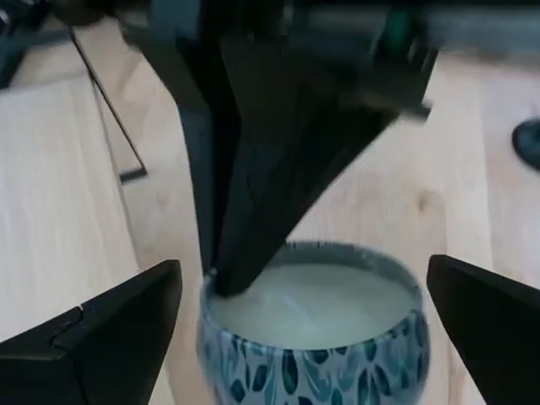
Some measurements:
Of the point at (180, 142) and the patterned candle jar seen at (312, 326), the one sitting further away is the point at (180, 142).
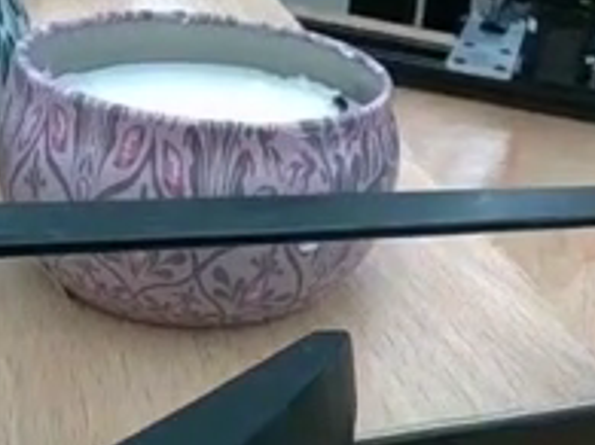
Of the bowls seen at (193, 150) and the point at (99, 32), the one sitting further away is the point at (99, 32).
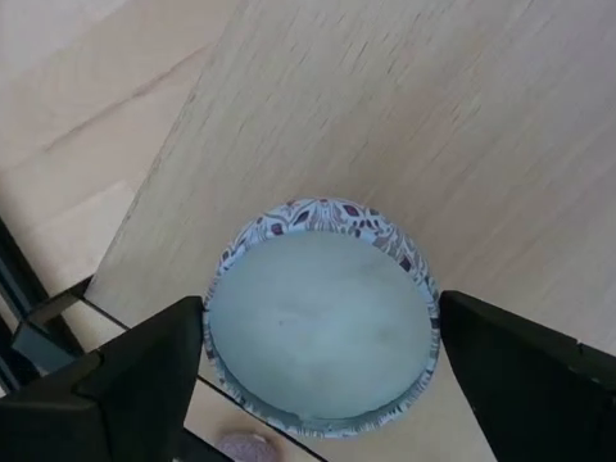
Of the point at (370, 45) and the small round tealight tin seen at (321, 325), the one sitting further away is the point at (370, 45).
